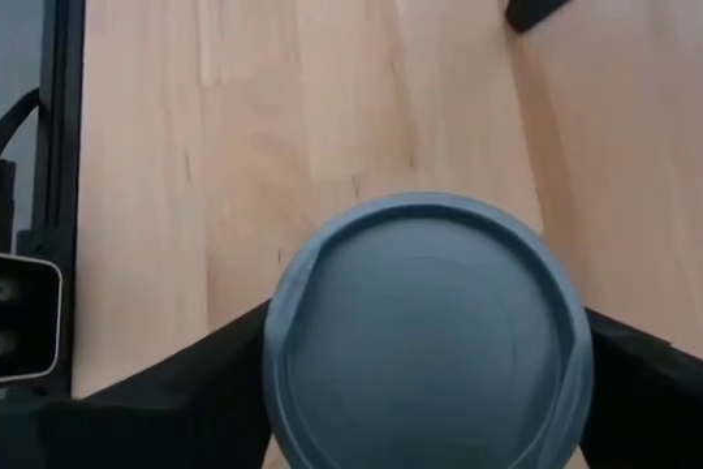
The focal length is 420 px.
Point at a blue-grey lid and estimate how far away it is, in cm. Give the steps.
Position in the image: (430, 366)
Opposite edges: (266, 330), (589, 330)
Size in pixels = 589 - 266 = 323 px
Physical size ≈ 6.4 cm
Depth = focal length · physical size / size in pixels = 420 · 6.4 / 323 = 8.3 cm
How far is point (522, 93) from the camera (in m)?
0.182
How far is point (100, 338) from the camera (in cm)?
16.7
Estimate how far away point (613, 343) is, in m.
0.076
